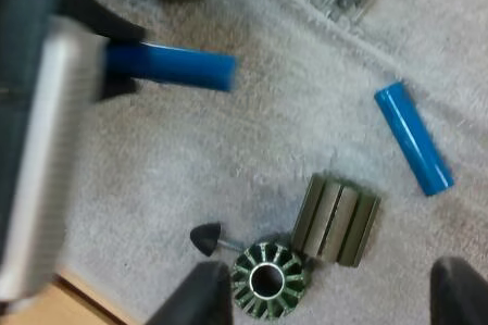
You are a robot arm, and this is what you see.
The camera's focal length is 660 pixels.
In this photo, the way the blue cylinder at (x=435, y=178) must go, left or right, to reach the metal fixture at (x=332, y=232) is left.
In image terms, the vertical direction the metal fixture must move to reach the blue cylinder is up.
